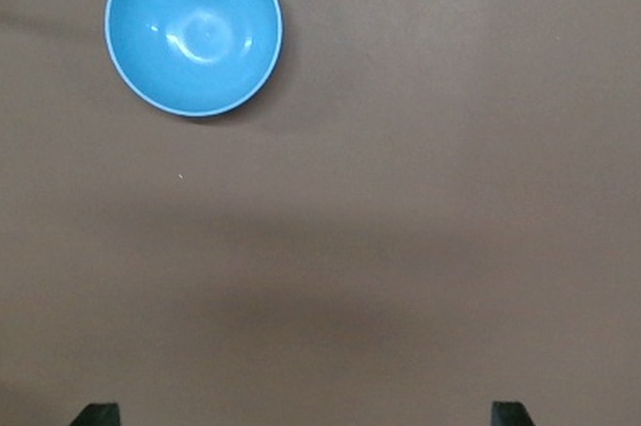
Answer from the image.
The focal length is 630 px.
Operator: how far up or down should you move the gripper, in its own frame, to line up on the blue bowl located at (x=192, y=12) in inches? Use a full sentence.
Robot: The TCP, moving up or down in the tool frame to center on the blue bowl, needs to go 6.6 in up.
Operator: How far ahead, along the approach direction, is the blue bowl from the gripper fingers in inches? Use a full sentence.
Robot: In the pointing direction, the distance still to close between the jaws and the blue bowl is 14.2 in.
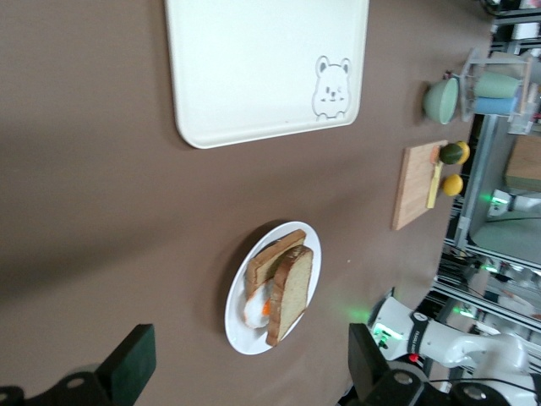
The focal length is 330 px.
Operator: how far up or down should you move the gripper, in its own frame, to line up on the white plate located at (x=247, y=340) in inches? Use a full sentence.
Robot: The TCP, moving up or down in the tool frame to center on the white plate located at (x=247, y=340), needs to go 7.0 in down.
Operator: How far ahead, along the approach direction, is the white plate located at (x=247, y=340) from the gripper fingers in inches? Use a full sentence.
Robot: In the pointing direction, the distance still to close between the jaws and the white plate located at (x=247, y=340) is 13.1 in.
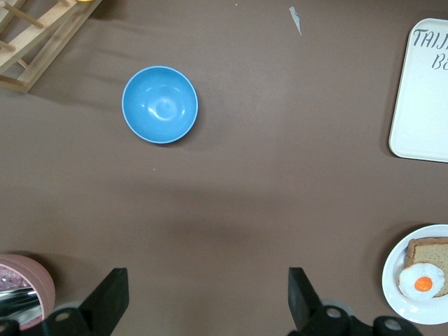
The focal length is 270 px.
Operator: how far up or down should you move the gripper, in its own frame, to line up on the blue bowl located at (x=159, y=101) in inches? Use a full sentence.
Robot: The TCP, moving up or down in the tool frame to center on the blue bowl, needs to go 6.4 in up.
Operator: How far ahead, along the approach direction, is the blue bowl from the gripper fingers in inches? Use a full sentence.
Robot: In the pointing direction, the distance still to close between the jaws and the blue bowl is 14.4 in.
